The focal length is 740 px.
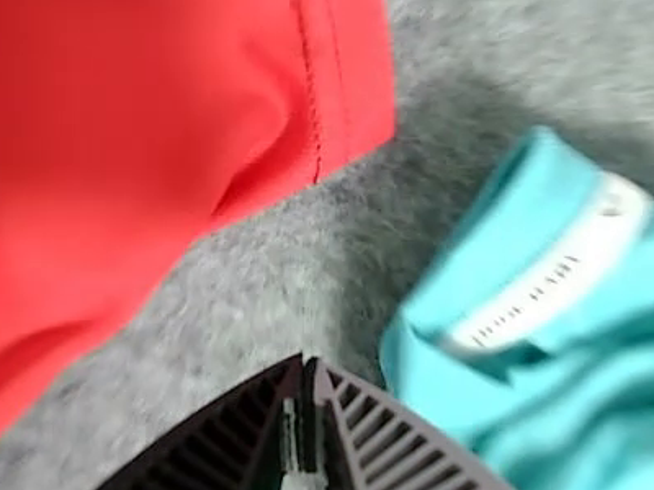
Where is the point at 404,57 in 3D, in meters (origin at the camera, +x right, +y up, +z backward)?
(0.017, 0.041, -0.162)

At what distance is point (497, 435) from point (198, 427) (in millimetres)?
88

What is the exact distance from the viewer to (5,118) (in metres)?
0.141

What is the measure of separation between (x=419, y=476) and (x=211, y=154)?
8.3cm

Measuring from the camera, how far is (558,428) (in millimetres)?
170

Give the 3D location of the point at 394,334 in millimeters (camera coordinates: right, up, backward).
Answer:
(16, -20, -170)

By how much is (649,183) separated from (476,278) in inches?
1.96

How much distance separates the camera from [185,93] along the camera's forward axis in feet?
0.489

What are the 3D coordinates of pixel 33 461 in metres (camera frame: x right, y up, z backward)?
(-0.069, -0.051, -0.175)

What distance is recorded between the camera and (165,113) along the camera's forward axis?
149 millimetres

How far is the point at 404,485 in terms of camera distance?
95 mm

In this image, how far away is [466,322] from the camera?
16.7 centimetres

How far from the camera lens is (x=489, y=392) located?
16.9cm

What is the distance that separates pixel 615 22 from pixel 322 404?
0.350 ft

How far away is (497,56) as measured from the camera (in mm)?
163

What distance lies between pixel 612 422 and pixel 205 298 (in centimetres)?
9.8

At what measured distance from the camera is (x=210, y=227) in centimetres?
16.2

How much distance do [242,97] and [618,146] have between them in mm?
88
